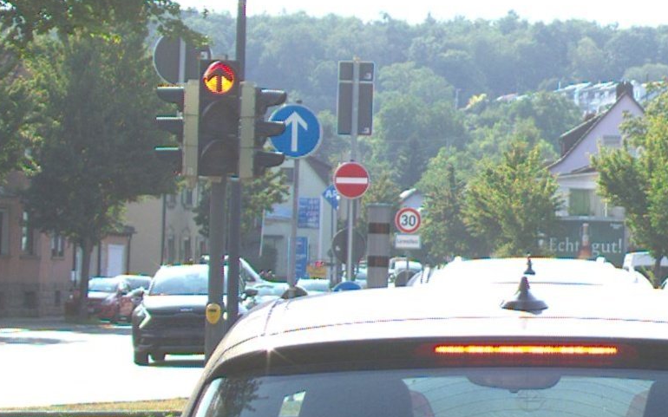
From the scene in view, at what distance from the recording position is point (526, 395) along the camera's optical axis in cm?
514

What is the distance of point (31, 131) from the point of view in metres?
77.8

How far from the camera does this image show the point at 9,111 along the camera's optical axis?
3054 inches

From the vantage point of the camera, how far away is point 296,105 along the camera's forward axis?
32924mm

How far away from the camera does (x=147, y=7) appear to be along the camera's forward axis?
17068 mm

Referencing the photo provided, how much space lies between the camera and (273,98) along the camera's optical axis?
29.0 metres

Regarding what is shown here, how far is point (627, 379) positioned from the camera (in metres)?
5.27

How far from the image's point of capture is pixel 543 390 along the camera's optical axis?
5.19m

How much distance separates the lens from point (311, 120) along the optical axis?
1297 inches

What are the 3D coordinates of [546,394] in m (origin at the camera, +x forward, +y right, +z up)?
(5.09, 0.36, -0.32)

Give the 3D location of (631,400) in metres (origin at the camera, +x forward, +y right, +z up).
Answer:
(5.23, 0.52, -0.34)

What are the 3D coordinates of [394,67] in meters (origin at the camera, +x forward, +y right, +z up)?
(50.35, 1.02, 2.38)
